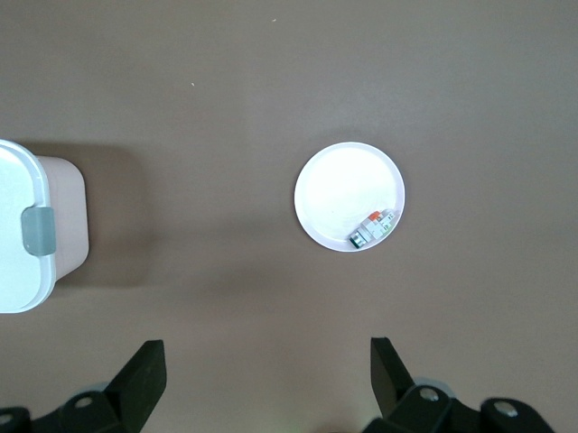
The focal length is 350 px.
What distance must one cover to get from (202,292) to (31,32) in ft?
1.696

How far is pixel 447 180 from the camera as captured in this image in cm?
59.6

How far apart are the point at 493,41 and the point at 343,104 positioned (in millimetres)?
261

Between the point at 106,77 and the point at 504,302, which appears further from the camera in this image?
the point at 504,302

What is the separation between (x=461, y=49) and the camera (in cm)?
56.4

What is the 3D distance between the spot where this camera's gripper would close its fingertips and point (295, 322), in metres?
0.492

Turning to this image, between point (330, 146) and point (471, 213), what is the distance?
10.78 inches

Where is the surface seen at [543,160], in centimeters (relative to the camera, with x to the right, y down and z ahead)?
(42.9, -9.8, 58.9)

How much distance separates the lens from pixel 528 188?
597mm

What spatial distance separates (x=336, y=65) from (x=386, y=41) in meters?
0.088

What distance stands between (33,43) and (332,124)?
1.670ft

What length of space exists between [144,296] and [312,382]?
13.82 inches

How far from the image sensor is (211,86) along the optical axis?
57.7cm

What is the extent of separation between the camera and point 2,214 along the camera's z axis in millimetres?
455

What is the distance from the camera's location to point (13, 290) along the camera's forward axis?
0.471 meters

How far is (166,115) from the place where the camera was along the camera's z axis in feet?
1.920

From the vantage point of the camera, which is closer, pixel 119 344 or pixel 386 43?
pixel 386 43

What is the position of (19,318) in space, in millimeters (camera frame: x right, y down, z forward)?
(-503, 187, 641)

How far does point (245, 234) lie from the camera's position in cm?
61.4

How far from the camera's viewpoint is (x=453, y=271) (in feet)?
2.034

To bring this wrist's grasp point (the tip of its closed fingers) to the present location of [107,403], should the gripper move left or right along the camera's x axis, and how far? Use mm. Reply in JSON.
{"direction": "left", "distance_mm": 44}

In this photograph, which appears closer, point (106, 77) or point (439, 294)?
point (106, 77)

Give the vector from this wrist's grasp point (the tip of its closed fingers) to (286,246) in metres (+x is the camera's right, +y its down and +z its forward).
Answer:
(0.003, -0.009, 0.453)

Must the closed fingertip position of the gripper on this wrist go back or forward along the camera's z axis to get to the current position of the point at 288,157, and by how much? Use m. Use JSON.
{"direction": "forward", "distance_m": 0.430}

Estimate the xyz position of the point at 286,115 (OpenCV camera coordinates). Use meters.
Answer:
(-0.007, -0.172, 0.583)
